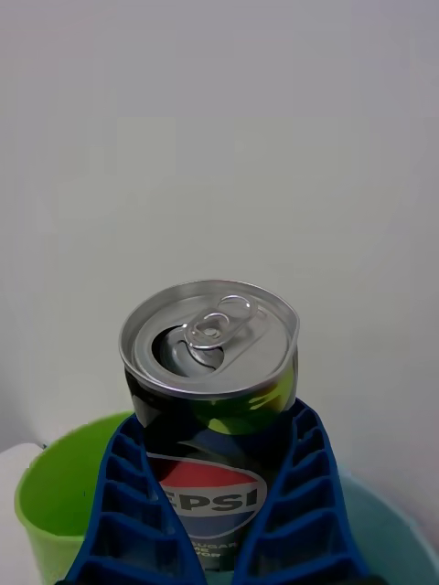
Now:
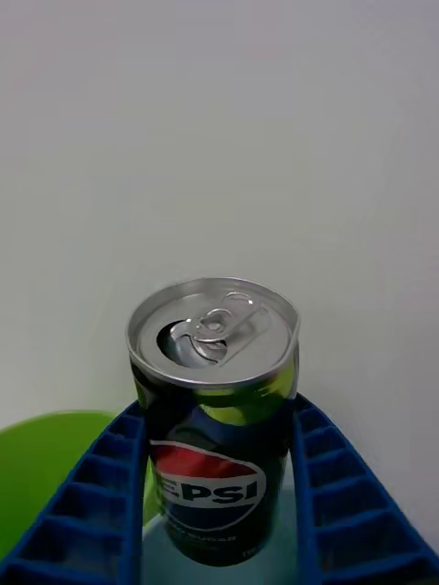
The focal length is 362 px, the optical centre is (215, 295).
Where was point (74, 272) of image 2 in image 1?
[140, 296]
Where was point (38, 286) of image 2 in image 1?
[111, 308]
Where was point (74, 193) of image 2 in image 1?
[139, 232]
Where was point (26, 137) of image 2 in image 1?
[102, 191]
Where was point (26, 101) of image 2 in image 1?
[102, 165]
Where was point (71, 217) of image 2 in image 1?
[137, 251]
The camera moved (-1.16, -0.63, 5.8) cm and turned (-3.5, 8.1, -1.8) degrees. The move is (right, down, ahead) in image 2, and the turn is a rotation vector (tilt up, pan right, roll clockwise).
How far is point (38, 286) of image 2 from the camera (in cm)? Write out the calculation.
Match in image 1: (111, 308)
Lens distortion: small
Corrected for the turn = (111, 308) rotated by (3.5, -8.1, 1.8) degrees = (53, 282)
Shift in x = 53 - 38 = 15 px
Pixels from centre = 53 - 215 = -162 px
Depth = (focal length · move right - pixels from centre · move ahead) / shift = (362 · (-1.16) - (-162) · 5.8) / 15 = (-419.92 - (-939.6)) / 15 = 519.68 / 15 = 34.6 cm
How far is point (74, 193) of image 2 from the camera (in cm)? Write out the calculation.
Match in image 1: (139, 232)
Lens distortion: small
Corrected for the turn = (139, 232) rotated by (3.5, -8.1, 1.8) degrees = (85, 202)
Shift in x = 85 - 74 = 11 px
Pixels from centre = 85 - 215 = -130 px
Depth = (focal length · move right - pixels from centre · move ahead) / shift = (362 · (-1.16) - (-130) · 5.8) / 11 = (-419.92 - (-754)) / 11 = 334.08 / 11 = 30.4 cm
